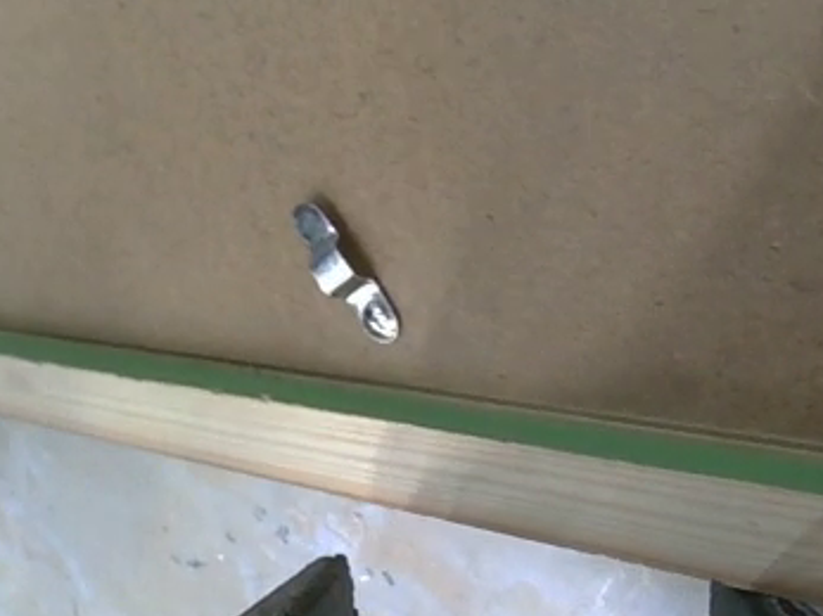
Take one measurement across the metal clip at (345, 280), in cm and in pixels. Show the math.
Actual size ~ 2.5 cm
Endpoints: (294, 212), (390, 341)
Size in the image = sqrt((390 - 294)**2 + (341 - 212)**2) = 161 px
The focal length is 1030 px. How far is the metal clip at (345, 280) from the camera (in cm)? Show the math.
Depth = focal length * actual size / size in the image = 1030 * 2.5 / 161 = 16.0 cm
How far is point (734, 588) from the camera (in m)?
0.136
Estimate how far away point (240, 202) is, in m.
0.166
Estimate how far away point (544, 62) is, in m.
0.125
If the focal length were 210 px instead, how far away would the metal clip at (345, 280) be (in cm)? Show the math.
Depth = focal length * actual size / size in the image = 210 * 2.5 / 161 = 3.3 cm
